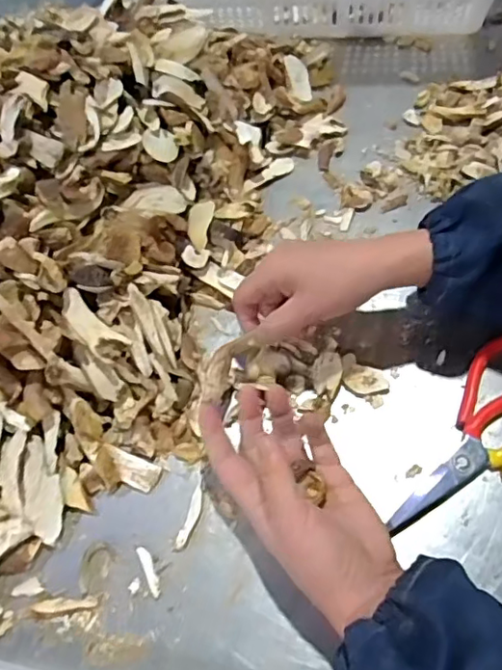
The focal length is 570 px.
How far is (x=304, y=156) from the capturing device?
0.582 meters

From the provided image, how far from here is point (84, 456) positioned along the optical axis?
439 mm

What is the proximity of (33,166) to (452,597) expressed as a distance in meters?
0.421

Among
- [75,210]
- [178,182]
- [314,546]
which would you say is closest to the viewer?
[314,546]

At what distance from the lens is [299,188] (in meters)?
0.553

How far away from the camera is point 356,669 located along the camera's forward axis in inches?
12.27

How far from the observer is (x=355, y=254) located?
394mm

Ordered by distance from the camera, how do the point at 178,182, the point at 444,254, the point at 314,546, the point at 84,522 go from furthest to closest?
the point at 178,182 > the point at 84,522 > the point at 444,254 > the point at 314,546

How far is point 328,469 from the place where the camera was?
39.1cm

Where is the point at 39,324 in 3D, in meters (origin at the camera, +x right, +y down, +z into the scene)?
(-0.155, -0.014, 0.437)

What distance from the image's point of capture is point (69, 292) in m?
0.448

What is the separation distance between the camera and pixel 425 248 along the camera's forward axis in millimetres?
386

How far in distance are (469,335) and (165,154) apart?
0.997ft

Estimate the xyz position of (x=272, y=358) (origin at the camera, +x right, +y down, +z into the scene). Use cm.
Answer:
(1.8, 1.3, 44.7)

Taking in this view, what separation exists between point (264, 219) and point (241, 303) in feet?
0.460

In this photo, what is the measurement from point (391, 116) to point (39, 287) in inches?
16.13

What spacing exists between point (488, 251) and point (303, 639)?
27.2cm

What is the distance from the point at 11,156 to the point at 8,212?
0.047 meters

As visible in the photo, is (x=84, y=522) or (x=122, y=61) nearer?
(x=84, y=522)

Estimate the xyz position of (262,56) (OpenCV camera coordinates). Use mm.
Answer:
(14, -313, 592)

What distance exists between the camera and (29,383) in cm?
42.8

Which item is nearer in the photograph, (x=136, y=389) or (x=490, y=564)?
(x=490, y=564)

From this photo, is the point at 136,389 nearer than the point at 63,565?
No
